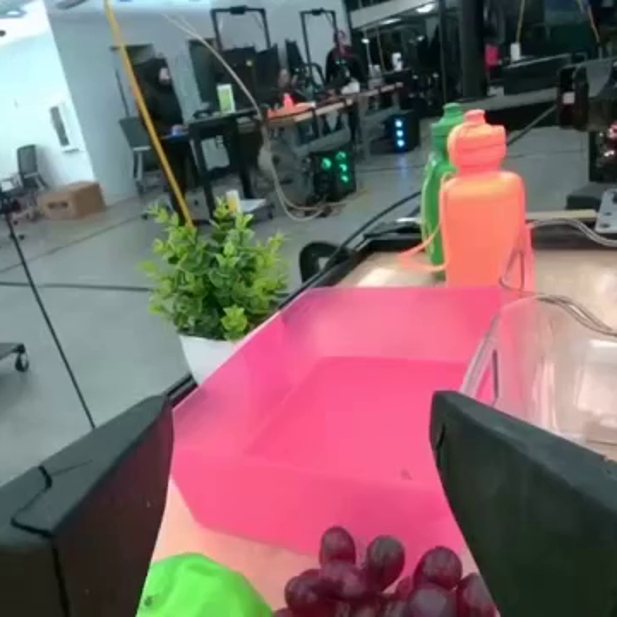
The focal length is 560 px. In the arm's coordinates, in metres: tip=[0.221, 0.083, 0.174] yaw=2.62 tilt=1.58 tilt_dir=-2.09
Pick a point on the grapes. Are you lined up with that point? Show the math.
Grapes: pixel (383, 575)
Spot straight below the gripper: below the image
Offset right in the image ≈ 0.025 m
Offset up in the image ≈ 0.097 m
Image right, in the arm's axes = (cos(yaw), sin(yaw)) = (cos(2.62), sin(2.62)) = (-0.867, 0.498)
Image up, in the arm's axes = (-sin(yaw), cos(yaw)) = (-0.498, -0.867)
Move = offset right × image right + offset up × image up = 0.025 × (-0.867, 0.498) + 0.097 × (-0.498, -0.867) = (-0.070, -0.072) m
Goal = tip + move = (0.221, 0.083) + (-0.070, -0.072) = (0.151, 0.011) m
Length of the move = √((-0.070)² + (-0.072)²) = 0.100 m
Lined up (within 0.02 m)? 0.100 ≥ 0.02, so no
